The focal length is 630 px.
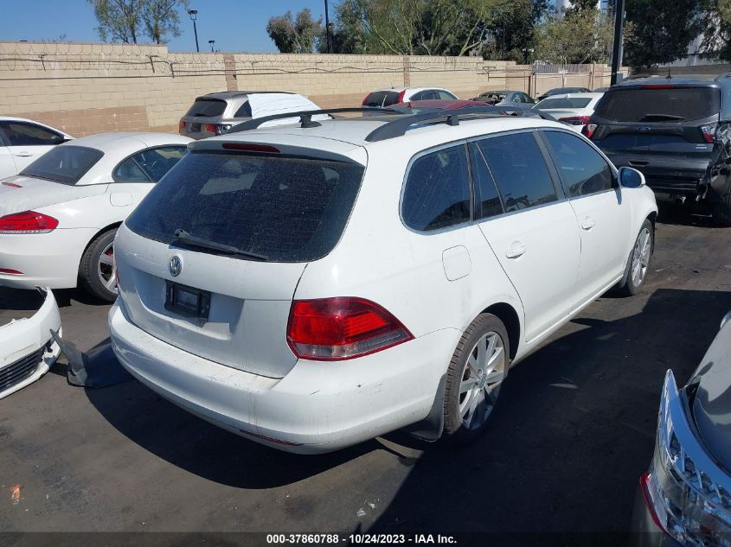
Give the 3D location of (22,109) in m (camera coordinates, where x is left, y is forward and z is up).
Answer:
(8.58, 15.73, 4.12)

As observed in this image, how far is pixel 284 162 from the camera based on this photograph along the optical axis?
10.1ft

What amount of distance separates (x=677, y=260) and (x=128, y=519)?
6020mm

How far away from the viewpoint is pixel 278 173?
304cm

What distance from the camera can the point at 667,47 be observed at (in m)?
43.4

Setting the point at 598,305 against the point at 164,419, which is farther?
the point at 598,305

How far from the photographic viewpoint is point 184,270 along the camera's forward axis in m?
2.96

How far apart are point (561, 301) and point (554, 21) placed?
44.9 metres

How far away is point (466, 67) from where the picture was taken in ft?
107

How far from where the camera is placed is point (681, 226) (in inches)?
323

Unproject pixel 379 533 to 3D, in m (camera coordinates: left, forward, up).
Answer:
(-0.06, 2.87, -1.19)

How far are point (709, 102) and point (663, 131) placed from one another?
58cm

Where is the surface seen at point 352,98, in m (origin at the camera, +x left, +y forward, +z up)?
(0.53, 25.88, 7.24)

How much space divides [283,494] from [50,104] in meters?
16.2

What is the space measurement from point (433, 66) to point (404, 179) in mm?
29434

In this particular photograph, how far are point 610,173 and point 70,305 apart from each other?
4963 mm

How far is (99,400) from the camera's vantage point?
13.6ft

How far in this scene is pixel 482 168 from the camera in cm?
358

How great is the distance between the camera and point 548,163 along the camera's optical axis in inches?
163

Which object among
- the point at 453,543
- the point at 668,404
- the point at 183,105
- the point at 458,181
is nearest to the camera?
the point at 668,404

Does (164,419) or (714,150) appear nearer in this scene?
(164,419)

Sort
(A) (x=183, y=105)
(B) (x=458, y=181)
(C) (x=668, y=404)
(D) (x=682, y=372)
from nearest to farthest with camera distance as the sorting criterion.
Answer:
(C) (x=668, y=404) < (B) (x=458, y=181) < (D) (x=682, y=372) < (A) (x=183, y=105)

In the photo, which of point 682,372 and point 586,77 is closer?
point 682,372
